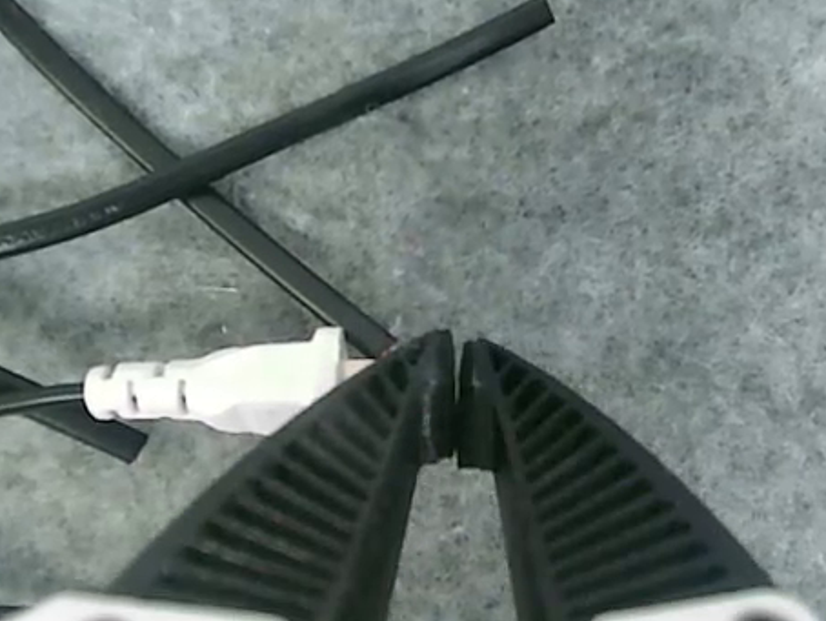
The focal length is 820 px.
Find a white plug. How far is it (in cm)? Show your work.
Location: (221, 388)
Edge pixels: (220, 350), (234, 432)
Apparent size = sqrt((234 - 220)^2 + (432 - 350)^2) = 83 px
Physical size: about 1.3 cm
Depth = focal length * physical size / apparent size = 820 * 1.3 / 83 = 12.8 cm
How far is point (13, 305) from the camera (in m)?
0.139
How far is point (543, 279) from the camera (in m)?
0.145
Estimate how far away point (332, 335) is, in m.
0.125
